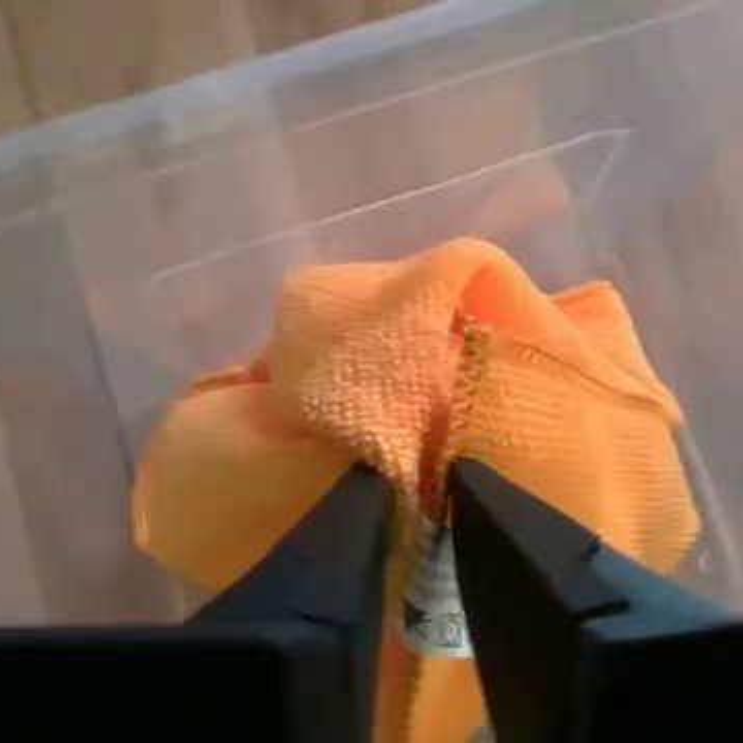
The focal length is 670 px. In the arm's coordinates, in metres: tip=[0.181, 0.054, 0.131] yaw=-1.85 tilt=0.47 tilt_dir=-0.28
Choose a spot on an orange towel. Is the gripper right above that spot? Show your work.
Orange towel: pixel (436, 422)
Spot straight below the gripper: (427, 486)
Error right in the picture ≈ 0.001 m
Error up in the picture ≈ 0.011 m
Picture right, in the arm's axes = (cos(yaw), sin(yaw)) = (cos(-1.85), sin(-1.85)) = (-0.276, -0.961)
Picture up, in the arm's axes = (-sin(yaw), cos(yaw)) = (0.961, -0.276)
Move = error right · picture right + error up · picture up = 0.001 · (-0.276, -0.961) + 0.011 · (0.961, -0.276) = (0.010, -0.004) m
New position = tip + move = (0.181, 0.054) + (0.010, -0.004) = (0.191, 0.050) m
Distance to move = √(0.010² + (-0.004)²) = 0.011 m
Lined up (within 0.02 m)? 0.011 < 0.02, so yes
